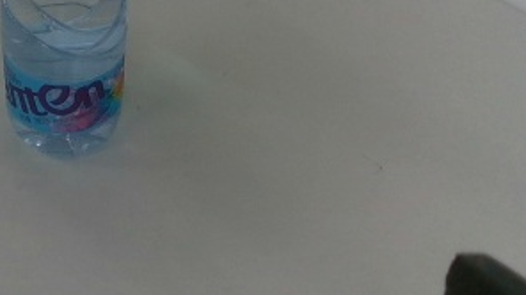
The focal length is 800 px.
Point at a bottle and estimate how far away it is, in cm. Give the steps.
Pixel: (63, 0)
Opposite edges: (0, 3), (125, 3)
Span in the image = 125 - 0 = 125 px
Physical span ≈ 6.0 cm
Distance from the camera = focal length × physical span / span in the image = 800 × 6.0 / 125 = 38.4 cm
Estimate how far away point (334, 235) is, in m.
0.42
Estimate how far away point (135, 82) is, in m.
0.49
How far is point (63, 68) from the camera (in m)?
0.40
